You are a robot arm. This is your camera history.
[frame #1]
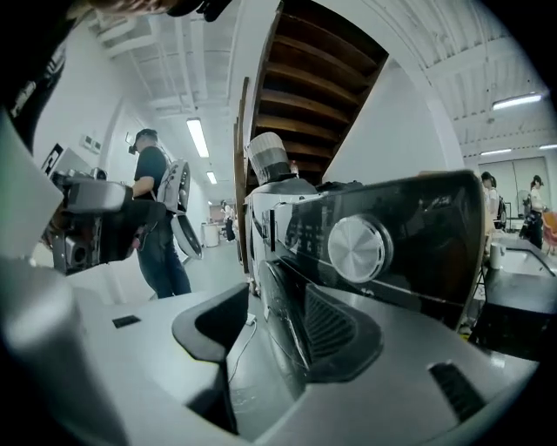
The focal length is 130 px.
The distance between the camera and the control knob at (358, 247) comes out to 0.4 ft.
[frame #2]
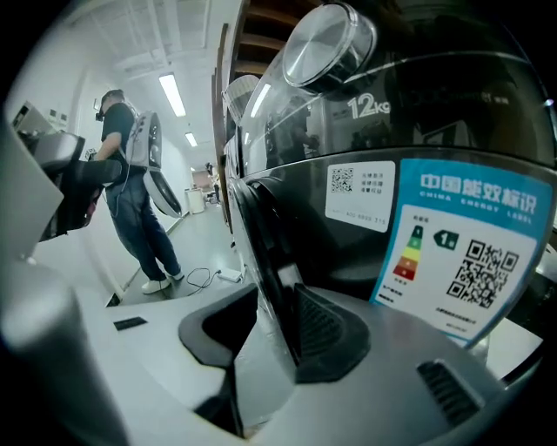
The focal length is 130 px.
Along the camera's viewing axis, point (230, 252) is 4.6 ft out.
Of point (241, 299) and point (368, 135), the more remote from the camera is point (241, 299).
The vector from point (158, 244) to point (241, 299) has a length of 4.0 ft.
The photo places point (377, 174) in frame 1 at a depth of 4.1 ft.
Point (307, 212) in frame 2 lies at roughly 0.4 ft from the camera.
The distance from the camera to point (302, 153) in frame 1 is 5.4 ft.
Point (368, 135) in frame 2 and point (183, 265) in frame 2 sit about 5.5 ft from each other.
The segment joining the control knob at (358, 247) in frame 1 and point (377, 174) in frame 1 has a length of 5.4 ft.
